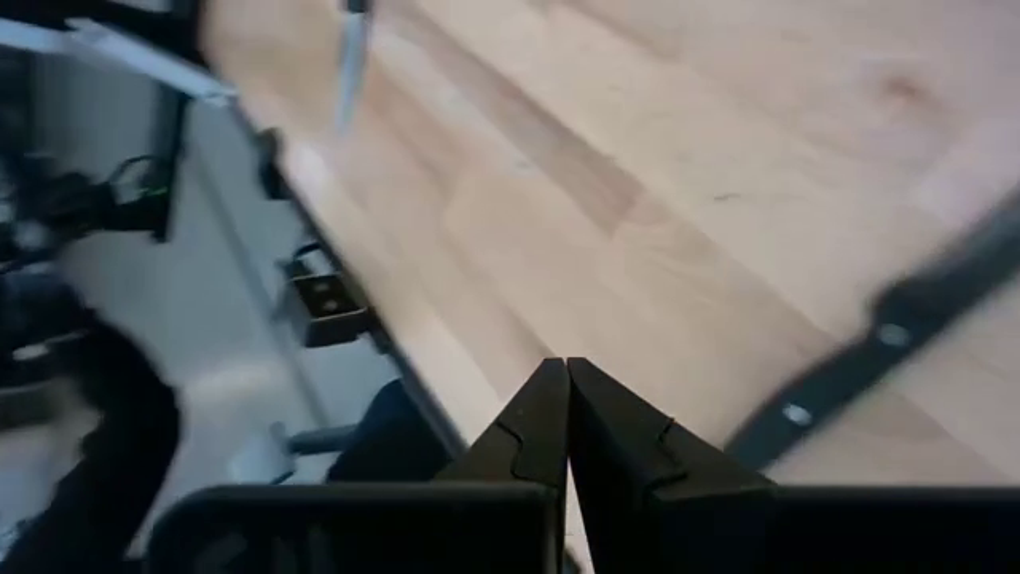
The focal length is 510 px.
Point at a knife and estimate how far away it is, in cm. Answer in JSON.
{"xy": [915, 310], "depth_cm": 16.3}
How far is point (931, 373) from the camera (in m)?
0.163
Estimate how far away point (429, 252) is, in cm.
34.3
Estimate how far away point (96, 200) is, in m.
0.624
